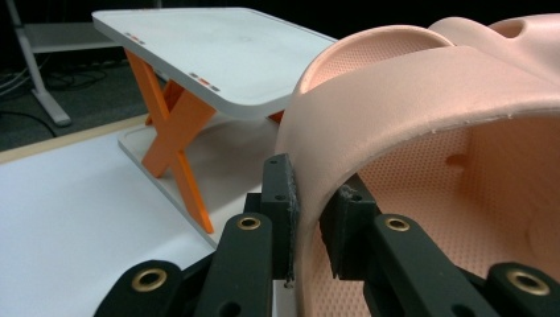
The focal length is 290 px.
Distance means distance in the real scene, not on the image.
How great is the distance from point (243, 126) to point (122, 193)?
0.706 feet

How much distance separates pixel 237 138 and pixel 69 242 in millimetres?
250

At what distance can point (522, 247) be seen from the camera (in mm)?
135

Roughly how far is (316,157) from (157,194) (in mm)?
307

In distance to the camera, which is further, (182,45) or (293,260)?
(182,45)

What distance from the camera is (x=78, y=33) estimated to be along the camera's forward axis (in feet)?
5.384

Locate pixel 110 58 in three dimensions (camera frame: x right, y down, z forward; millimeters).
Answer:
(-1256, -740, 2118)

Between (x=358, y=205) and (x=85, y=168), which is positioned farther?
(x=85, y=168)

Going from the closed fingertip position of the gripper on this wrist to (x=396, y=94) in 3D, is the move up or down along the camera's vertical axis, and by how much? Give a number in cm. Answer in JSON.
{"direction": "up", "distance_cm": 2.5}

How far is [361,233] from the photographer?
0.245ft

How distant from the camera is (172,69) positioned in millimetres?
232

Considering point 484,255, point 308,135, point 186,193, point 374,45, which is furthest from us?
point 186,193

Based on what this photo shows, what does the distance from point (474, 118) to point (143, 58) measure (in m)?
0.268

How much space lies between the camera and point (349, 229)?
0.244ft

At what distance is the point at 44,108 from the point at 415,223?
2.016m

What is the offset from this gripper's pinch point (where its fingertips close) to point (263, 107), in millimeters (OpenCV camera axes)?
(-22, -43, 94)

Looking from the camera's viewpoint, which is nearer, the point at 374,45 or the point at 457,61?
the point at 457,61

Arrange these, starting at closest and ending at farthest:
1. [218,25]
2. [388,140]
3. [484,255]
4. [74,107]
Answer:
1. [388,140]
2. [484,255]
3. [218,25]
4. [74,107]

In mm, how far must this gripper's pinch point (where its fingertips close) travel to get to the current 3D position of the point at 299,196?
25

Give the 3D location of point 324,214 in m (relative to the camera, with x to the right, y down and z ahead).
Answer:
(0.014, 0.018, 0.088)

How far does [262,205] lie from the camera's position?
0.077 metres

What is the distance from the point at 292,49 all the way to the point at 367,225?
28.4 centimetres

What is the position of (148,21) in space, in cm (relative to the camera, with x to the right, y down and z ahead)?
(-14.5, -15.2, 31.7)

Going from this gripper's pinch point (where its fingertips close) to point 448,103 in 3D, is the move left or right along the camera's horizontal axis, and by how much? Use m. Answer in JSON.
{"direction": "right", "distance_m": 0.031}

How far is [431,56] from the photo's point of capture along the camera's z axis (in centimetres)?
9.3

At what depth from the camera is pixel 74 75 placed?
1.902 m

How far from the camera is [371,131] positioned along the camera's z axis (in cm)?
7.5
